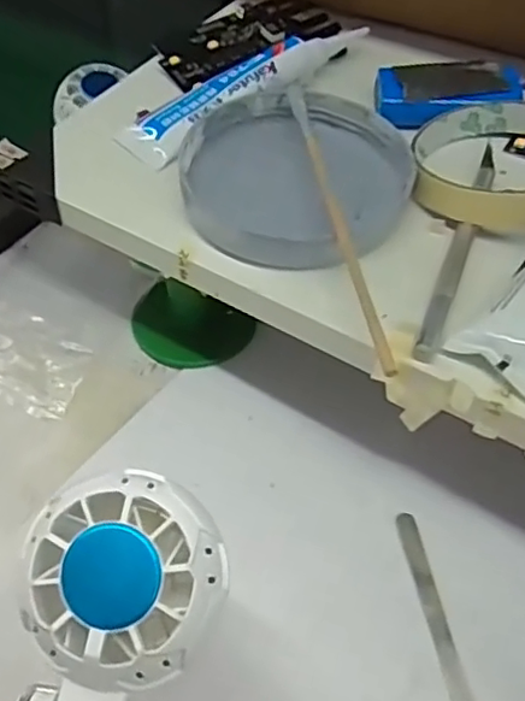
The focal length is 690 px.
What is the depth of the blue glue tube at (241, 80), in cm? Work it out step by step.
Endpoints: (144, 163), (364, 27)
Real span: about 13.4 cm
Span in the image = sqrt((364 - 144)^2 + (163 - 27)^2) = 259 px
Depth = focal length * real span / span in the image = 690 * 13.4 / 259 = 35.7 cm
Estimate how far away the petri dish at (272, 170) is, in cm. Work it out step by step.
Endpoints: (179, 179), (414, 179)
Real span: about 10.4 cm
Span in the image = 414 - 179 = 235 px
Depth = focal length * real span / span in the image = 690 * 10.4 / 235 = 30.5 cm
